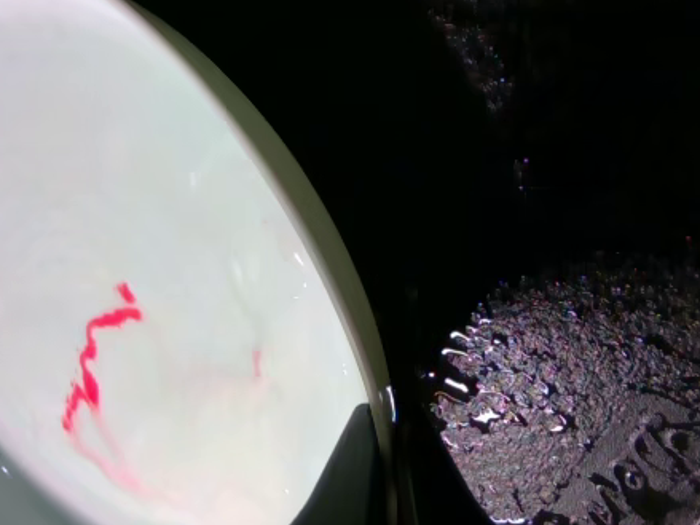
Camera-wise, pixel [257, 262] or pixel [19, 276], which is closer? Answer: Pixel [257, 262]
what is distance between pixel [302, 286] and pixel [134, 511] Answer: Roughly 99mm
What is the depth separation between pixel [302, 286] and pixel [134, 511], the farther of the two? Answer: Roughly 50mm
